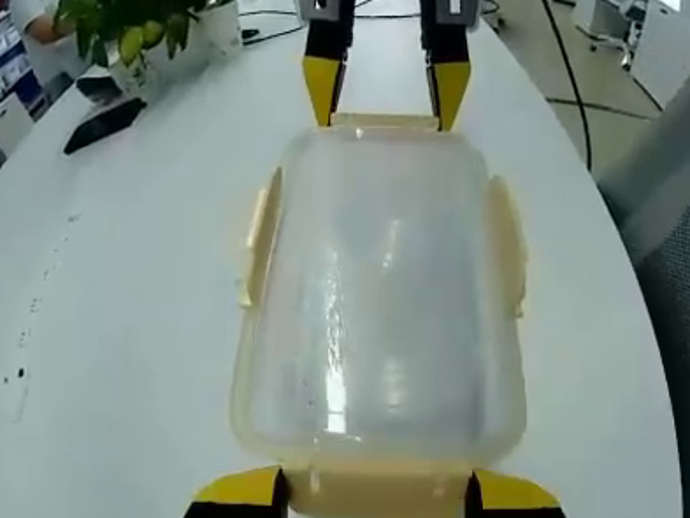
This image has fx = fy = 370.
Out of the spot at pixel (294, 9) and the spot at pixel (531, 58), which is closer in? the spot at pixel (294, 9)
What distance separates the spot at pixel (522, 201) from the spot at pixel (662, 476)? I'd say 25.0 cm.
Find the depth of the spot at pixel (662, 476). The spot at pixel (662, 476) sits about 14.4 cm away.
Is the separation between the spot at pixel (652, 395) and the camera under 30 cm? Yep.
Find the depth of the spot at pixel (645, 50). It's about 161.9 cm away.
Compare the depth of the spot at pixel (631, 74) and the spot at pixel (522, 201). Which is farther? The spot at pixel (631, 74) is more distant.
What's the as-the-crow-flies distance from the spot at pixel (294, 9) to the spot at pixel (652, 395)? Best guess: 94.8 cm.
